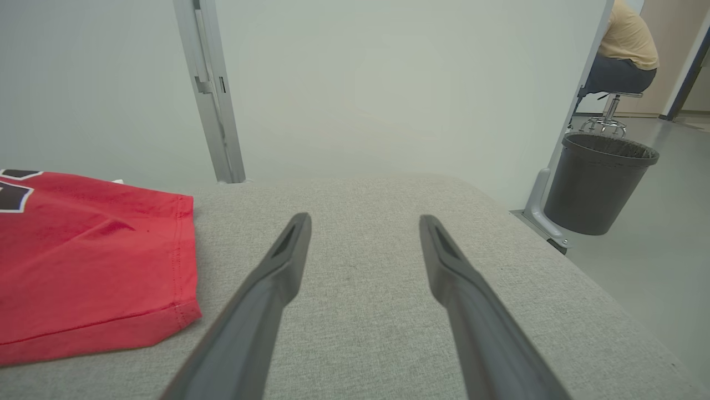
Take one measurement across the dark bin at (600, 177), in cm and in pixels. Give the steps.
Actual size ≈ 38.1 cm
Edge pixels: (582, 233), (615, 134)
Size in pixels = √((615 − 582)² + (233 − 134)²) = 104 px
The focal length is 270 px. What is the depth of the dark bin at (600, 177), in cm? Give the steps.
Depth = focal length × actual size / size in pixels = 270 × 38.1 / 104 = 98.9 cm
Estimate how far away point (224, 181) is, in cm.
74.2
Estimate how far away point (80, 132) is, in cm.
62.1
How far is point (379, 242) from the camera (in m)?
0.313
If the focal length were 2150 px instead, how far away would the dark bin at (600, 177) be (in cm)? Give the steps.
Depth = focal length × actual size / size in pixels = 2150 × 38.1 / 104 = 787.6 cm
